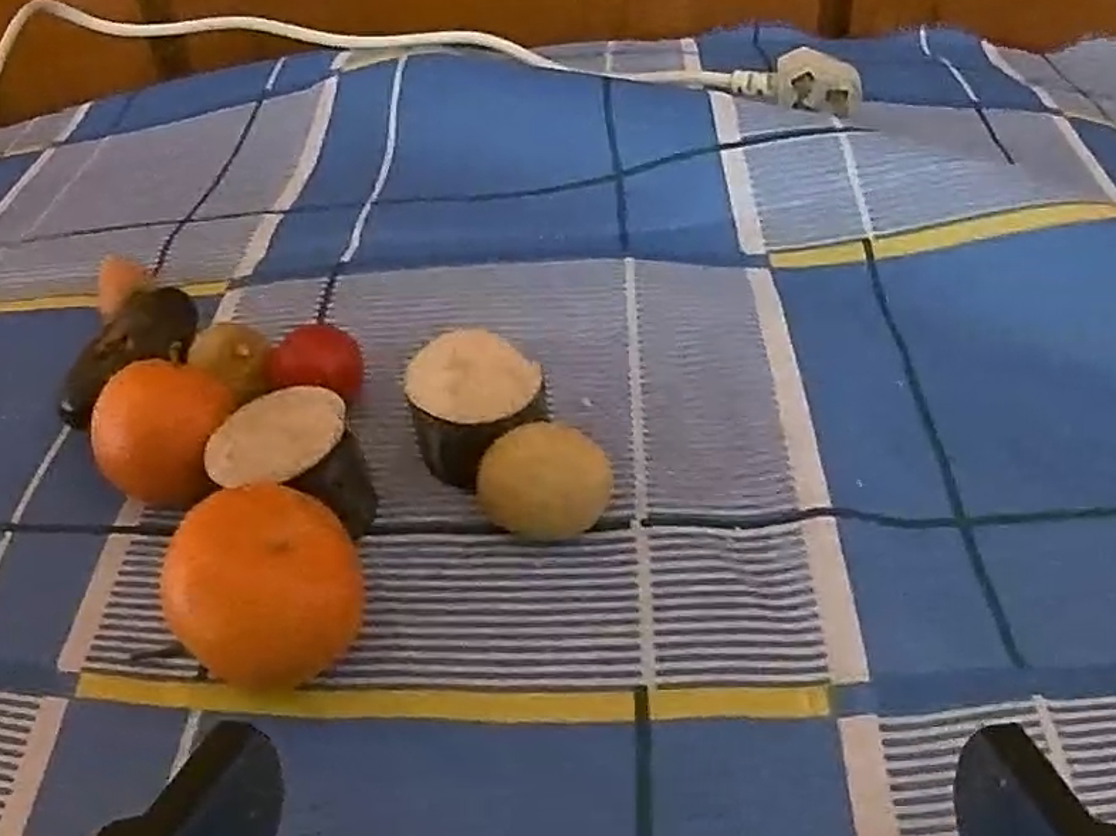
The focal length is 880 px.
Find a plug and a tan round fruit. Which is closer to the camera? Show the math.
Plug: at (819, 84), depth ≈ 32.3 cm
Tan round fruit: at (544, 480), depth ≈ 18.4 cm
Compare the depths: 18.4 < 32.3
Answer: tan round fruit
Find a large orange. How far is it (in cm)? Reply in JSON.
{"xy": [260, 571], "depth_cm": 15.0}
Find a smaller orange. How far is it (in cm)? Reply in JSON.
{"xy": [156, 416], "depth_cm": 18.4}
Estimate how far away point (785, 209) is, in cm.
27.3
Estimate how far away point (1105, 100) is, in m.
0.377
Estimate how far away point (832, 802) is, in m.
0.146
